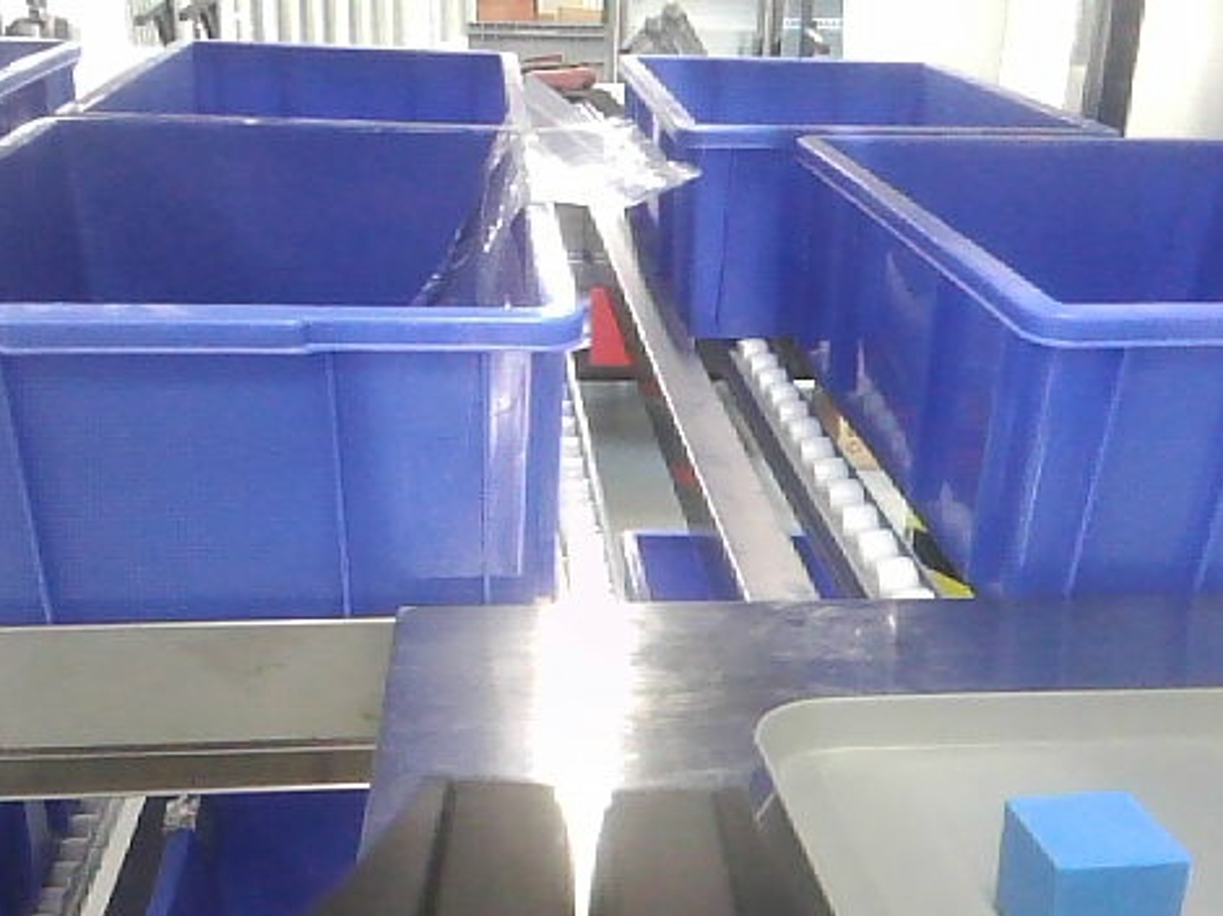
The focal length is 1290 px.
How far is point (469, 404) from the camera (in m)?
0.55
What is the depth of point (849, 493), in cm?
76.6
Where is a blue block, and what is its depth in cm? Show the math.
Position in the image: (1086, 883)
Endpoints: (997, 886), (1187, 886)
Apparent size = 1187 - 997 = 190 px
Actual size ≈ 4.7 cm
Depth = focal length · actual size / apparent size = 1290 · 4.7 / 190 = 31.9 cm
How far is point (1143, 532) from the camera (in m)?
0.60
